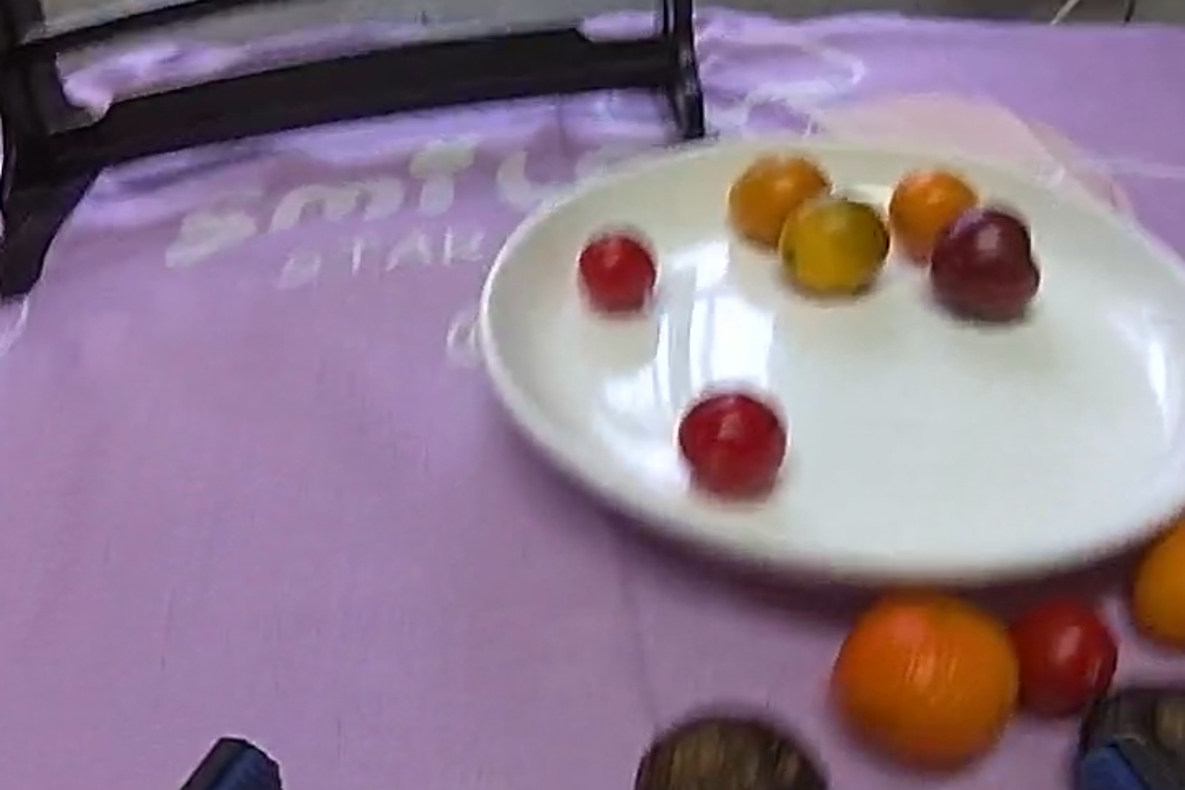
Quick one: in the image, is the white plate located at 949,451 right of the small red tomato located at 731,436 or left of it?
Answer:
right
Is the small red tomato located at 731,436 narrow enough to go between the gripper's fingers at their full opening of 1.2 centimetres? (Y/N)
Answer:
N
